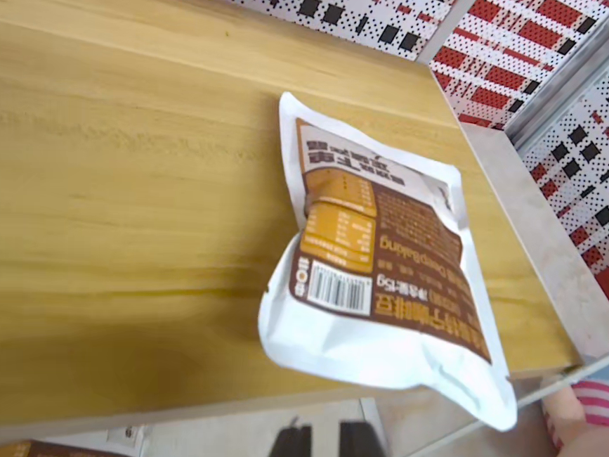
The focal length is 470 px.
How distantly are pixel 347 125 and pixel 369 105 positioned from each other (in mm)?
28

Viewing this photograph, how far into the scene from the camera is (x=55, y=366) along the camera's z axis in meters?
0.126

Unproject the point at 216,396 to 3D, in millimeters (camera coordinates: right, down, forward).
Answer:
(-24, 44, 140)

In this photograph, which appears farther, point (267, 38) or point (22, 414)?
point (267, 38)

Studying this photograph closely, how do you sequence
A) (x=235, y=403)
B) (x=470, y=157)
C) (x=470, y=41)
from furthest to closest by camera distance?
1. (x=470, y=41)
2. (x=470, y=157)
3. (x=235, y=403)

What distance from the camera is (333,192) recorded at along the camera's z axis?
170 millimetres

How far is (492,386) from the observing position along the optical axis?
15.8 centimetres

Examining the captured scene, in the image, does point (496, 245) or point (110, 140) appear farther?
point (496, 245)

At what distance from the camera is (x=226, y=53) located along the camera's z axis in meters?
0.228

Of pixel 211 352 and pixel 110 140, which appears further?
pixel 110 140

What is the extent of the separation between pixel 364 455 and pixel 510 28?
62.6 cm

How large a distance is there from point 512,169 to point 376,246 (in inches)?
21.74

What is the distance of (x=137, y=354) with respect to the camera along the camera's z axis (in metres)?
0.136

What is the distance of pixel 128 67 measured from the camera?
0.636ft

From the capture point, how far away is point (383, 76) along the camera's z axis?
28.3 centimetres

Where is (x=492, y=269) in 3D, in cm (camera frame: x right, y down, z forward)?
(9.1, 1.8, 22.8)

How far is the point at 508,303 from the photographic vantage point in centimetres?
21.8

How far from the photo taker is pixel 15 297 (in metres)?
0.131

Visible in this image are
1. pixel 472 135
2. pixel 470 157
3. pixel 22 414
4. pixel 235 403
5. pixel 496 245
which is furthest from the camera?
pixel 472 135

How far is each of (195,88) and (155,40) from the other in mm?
30

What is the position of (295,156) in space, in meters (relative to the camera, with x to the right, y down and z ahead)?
(-0.003, -0.027, 0.186)

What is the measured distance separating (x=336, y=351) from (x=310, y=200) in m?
0.051

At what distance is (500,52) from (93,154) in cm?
59.4
